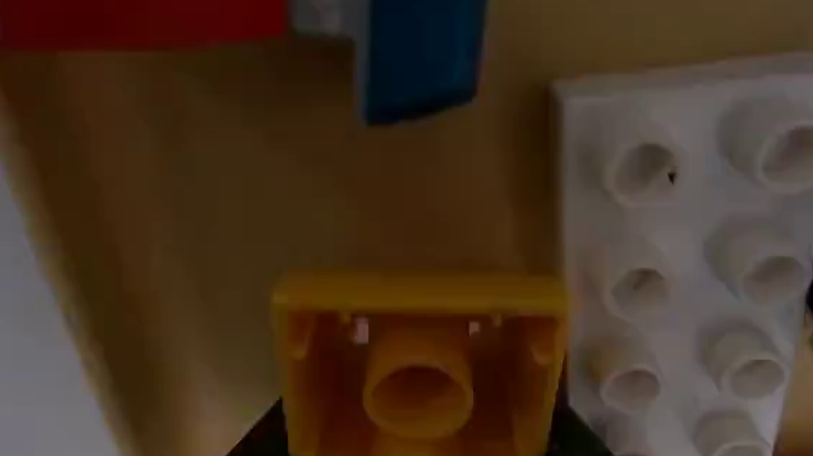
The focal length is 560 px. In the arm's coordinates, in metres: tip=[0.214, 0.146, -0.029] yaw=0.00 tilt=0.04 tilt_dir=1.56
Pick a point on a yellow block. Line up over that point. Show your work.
Yellow block: pixel (418, 335)
Going straight down, the gripper lands at: (418, 407)
Error right in the picture ≈ 0.000 m
Error up in the picture ≈ 0.029 m
Picture right, in the arm's axes = (cos(yaw), sin(yaw)) = (cos(0.00), sin(0.00)) = (1.000, 0.000)
Picture up, in the arm's axes = (-sin(yaw), cos(yaw)) = (0.000, 1.000)
Move = error right × picture right + error up × picture up = 0.000 × (1.000, 0.000) + 0.029 × (0.000, 1.000) = (0.000, 0.029) m
New position = tip + move = (0.214, 0.146) + (0.000, 0.029) = (0.214, 0.175) m
Length of the move = √(0.000² + 0.029²) = 0.029 m
Lined up to begin with (within 0.02 m)? 0.029 ≥ 0.02, so no
